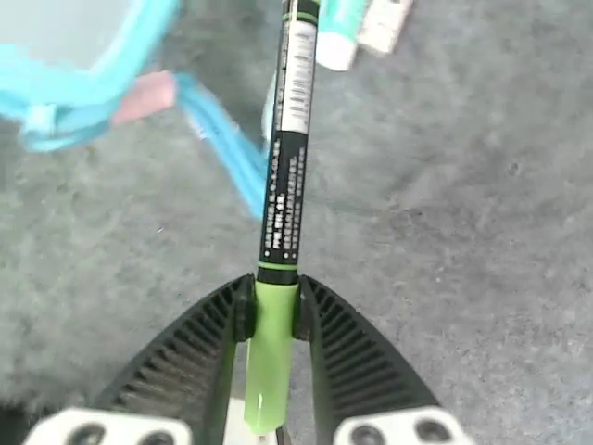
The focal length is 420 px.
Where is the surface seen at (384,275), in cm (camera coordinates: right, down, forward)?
(4.7, 3.1, 24.5)

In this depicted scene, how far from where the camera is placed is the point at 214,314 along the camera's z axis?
4.38 inches

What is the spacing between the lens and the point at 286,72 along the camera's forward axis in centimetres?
12.3

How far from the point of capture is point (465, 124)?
0.758 ft

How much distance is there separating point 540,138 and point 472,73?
5.4 cm

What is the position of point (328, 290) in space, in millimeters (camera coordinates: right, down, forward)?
(7, 20, 125)

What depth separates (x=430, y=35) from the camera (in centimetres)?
22.1

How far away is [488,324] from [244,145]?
0.18 metres

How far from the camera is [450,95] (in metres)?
0.23

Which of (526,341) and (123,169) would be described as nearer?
(123,169)

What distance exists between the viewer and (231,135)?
0.22 metres

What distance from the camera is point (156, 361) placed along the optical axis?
9.2 centimetres

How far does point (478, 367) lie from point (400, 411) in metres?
0.21

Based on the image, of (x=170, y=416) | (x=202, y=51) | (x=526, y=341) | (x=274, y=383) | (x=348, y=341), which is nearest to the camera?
(x=170, y=416)

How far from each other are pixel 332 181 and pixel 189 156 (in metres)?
0.08

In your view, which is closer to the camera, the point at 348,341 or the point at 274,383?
the point at 348,341

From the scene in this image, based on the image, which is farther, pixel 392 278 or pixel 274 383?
pixel 392 278

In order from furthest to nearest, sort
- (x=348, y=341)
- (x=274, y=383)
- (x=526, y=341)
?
(x=526, y=341)
(x=274, y=383)
(x=348, y=341)

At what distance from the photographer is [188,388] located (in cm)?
8.6

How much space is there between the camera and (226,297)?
0.12m

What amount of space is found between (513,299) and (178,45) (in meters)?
0.24

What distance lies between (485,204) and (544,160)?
1.60 inches

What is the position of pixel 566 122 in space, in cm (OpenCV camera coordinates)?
(14.6, -5.6, 23.4)
